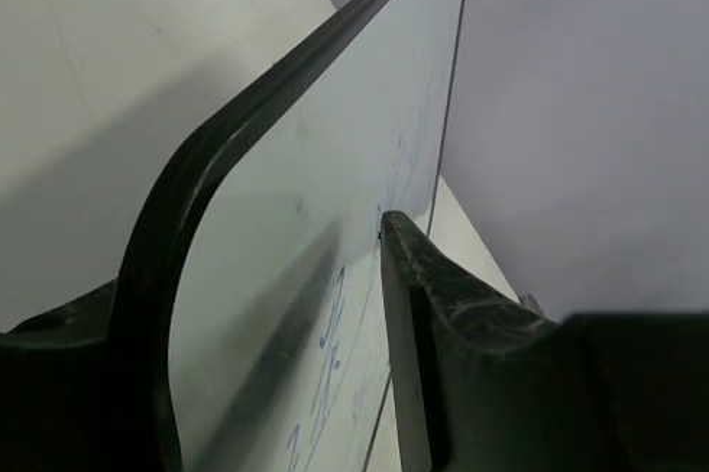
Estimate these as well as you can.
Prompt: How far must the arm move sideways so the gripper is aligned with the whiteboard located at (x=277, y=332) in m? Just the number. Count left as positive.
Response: 0.005

